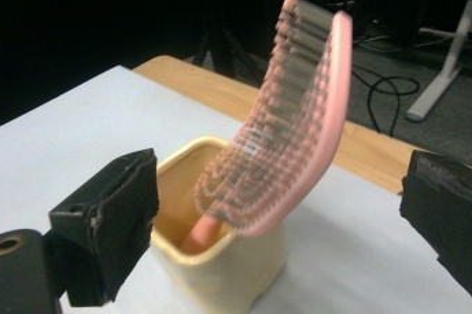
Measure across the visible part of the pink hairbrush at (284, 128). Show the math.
Actual size ≈ 10.5 cm
Endpoints: (236, 229), (341, 12)
Apparent size = √((341 − 236)² + (229 − 12)²) = 241 px
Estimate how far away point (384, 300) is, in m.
0.225
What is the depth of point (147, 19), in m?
1.284
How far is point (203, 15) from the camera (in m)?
1.414
